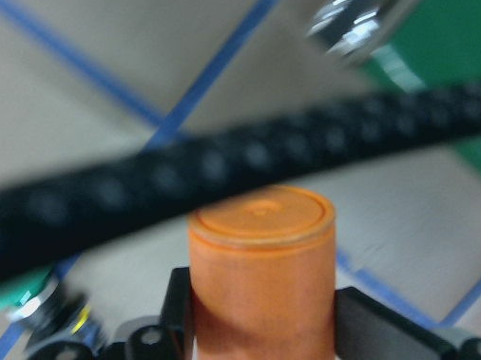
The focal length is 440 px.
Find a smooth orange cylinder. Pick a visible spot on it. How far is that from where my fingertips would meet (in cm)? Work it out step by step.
Where the fingertips would meet: at (264, 291), depth ≈ 16.0 cm
Smooth orange cylinder: at (261, 245), depth ≈ 12.0 cm
Ahead = object depth − fingertip depth = 12.0 − 16.0 = -4.0 cm
Right of the fingertips ≈ -0.4 cm
Down from the fingertips ≈ -2.7 cm
Total distance = √(ahead² + right² + down²) = √((-4.0)² + (-0.4)² + (-2.7)²) = 4.8 cm
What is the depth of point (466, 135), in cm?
20.6
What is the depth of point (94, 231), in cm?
15.6
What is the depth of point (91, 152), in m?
0.271
